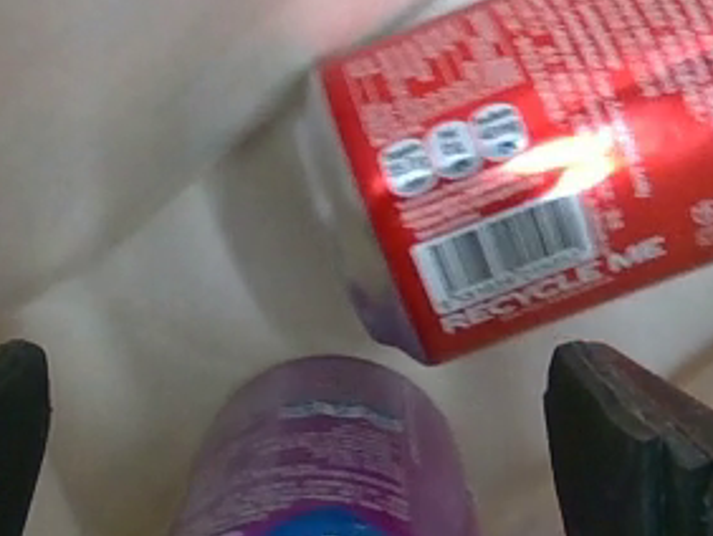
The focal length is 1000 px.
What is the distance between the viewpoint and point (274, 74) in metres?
0.233

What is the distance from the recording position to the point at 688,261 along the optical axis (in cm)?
18.5

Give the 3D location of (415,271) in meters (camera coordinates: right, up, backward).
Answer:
(0.010, -0.001, -0.177)

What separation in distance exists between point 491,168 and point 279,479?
0.209 ft

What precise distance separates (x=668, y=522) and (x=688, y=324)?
0.148 meters

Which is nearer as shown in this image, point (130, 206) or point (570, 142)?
point (570, 142)

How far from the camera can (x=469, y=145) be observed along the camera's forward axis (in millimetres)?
173

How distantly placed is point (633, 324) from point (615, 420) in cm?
12.8

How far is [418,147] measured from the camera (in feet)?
0.572

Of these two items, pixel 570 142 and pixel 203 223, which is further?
pixel 203 223

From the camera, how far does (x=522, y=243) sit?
17.5 centimetres

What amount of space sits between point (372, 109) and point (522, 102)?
27 millimetres

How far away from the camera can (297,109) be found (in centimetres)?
23.4

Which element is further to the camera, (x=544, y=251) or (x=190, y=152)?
(x=190, y=152)

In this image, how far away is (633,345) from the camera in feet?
0.788

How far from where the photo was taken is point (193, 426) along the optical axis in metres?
0.249

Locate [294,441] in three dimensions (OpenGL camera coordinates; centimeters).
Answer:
(-1.1, -3.0, -17.5)

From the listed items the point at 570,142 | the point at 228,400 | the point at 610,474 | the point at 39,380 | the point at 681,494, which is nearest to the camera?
the point at 681,494

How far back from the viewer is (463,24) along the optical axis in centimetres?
18.7

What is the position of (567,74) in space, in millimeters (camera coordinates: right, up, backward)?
(37, 34, -173)

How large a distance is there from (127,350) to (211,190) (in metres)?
0.045

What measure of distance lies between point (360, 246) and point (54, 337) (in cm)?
10.1

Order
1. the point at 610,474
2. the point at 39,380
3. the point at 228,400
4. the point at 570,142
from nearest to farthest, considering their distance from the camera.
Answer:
the point at 610,474
the point at 39,380
the point at 570,142
the point at 228,400
